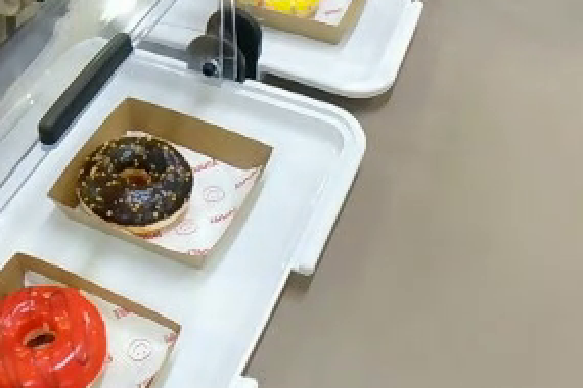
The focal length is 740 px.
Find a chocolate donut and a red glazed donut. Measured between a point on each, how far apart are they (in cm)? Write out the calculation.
Chocolate donut: at (133, 182), depth ≈ 58.9 cm
Red glazed donut: at (39, 350), depth ≈ 48.8 cm
Gap across the image ≈ 13.1 cm
Depth gap = 58.9 - 48.8 = 10.1 cm
Straight-line distance = √(gap across the image² + depth gap²) = √(13.1² + 10.1²) = 16.5 cm
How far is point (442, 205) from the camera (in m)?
0.613
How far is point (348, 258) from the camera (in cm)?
57.9
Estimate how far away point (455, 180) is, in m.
0.632
